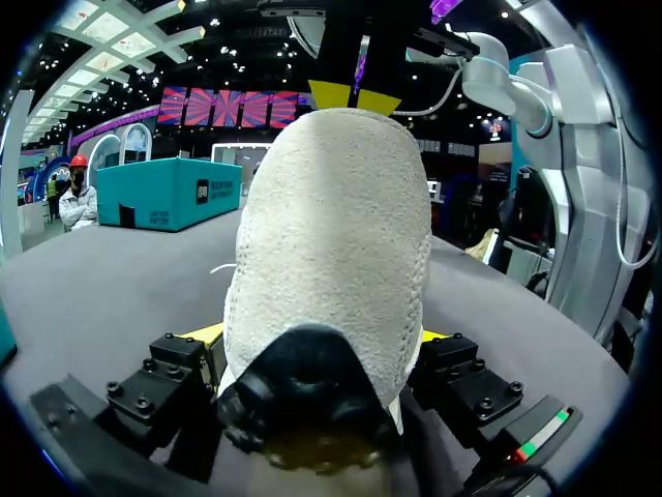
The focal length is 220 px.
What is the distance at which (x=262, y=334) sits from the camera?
5.5 centimetres

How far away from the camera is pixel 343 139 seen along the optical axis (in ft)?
0.201

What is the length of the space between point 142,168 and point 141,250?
0.637 feet

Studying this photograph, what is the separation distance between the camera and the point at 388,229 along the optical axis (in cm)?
6.0

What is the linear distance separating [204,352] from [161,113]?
20.649ft

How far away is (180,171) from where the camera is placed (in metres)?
0.331

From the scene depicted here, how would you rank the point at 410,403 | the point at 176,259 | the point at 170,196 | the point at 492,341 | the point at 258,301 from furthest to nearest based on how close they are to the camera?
the point at 170,196
the point at 176,259
the point at 492,341
the point at 410,403
the point at 258,301

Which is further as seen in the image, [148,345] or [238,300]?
[148,345]

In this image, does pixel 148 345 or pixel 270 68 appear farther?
pixel 270 68

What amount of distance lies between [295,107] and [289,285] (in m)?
6.073

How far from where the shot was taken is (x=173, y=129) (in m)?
3.884

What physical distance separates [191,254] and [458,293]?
357mm

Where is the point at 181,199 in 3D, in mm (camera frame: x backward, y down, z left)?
(-354, -94, 275)

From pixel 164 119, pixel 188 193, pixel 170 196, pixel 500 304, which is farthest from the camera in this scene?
pixel 164 119

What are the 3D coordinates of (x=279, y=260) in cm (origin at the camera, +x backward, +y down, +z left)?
(-5.9, 0.3, 1.2)

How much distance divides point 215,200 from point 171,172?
0.192 meters

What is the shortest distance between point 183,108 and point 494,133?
6.986m

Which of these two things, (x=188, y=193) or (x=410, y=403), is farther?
(x=188, y=193)

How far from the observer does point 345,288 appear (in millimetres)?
57

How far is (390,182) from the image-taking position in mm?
62

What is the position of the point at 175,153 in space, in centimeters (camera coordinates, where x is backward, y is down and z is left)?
(-418.2, -234.7, 369.2)

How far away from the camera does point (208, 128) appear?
4.266 meters

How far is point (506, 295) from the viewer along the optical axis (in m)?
0.228
